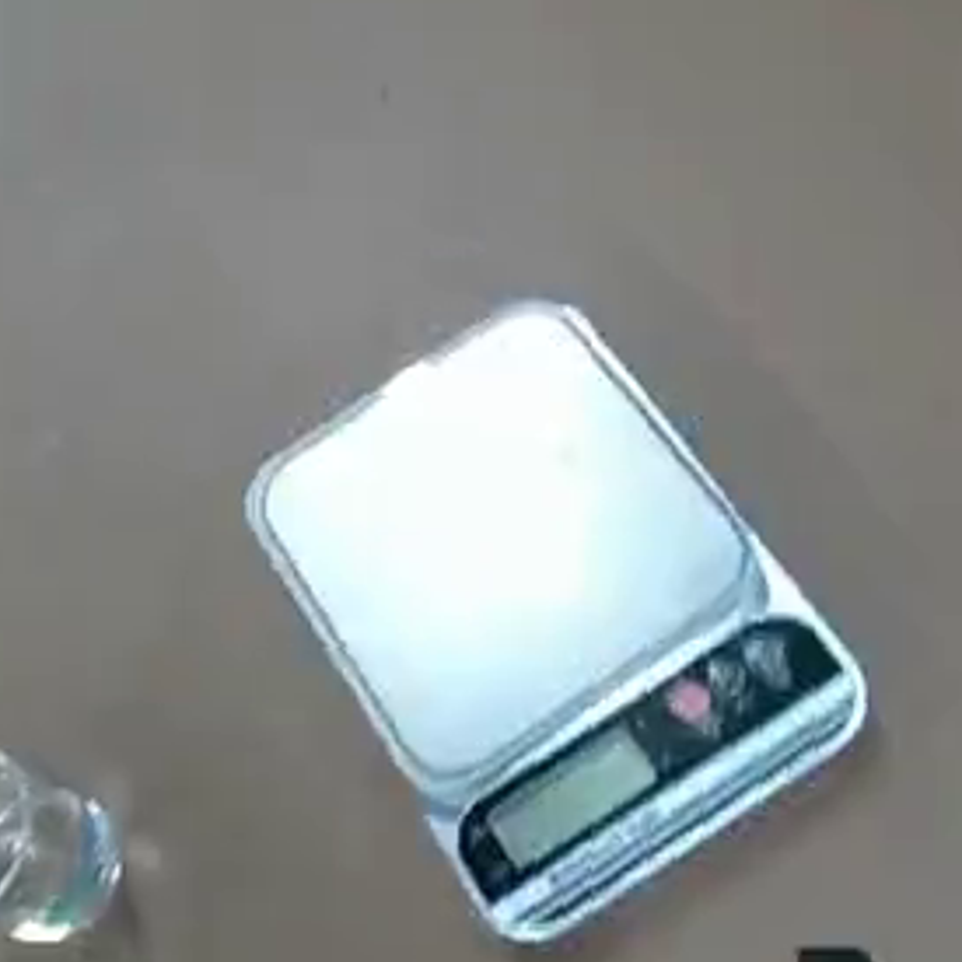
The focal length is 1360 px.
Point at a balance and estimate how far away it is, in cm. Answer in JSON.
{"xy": [592, 669], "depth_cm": 44.2}
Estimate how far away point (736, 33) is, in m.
0.596
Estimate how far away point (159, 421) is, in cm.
56.8
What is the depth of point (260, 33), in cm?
65.6
